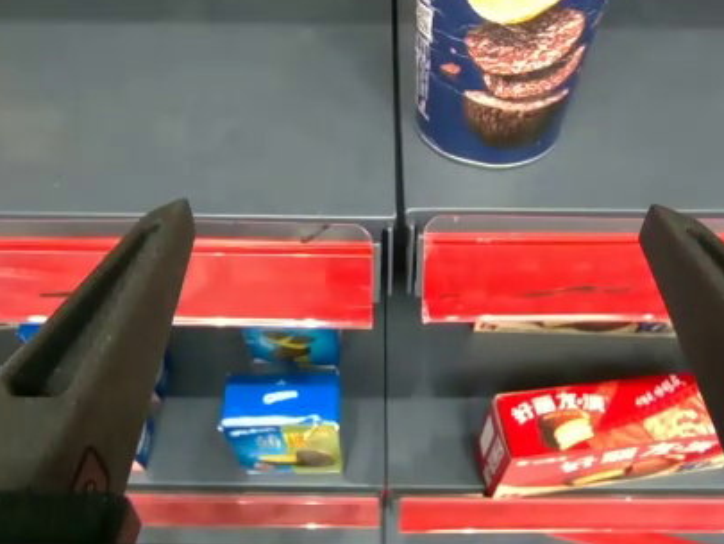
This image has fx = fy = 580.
**Does the dark blue cracker box at (281, 407) surpass 20 cm in width?**
no

**Quick one: depth of the dark blue cracker box at (281, 407) (cm)? No need to be exact.**
Depth: 48 cm.

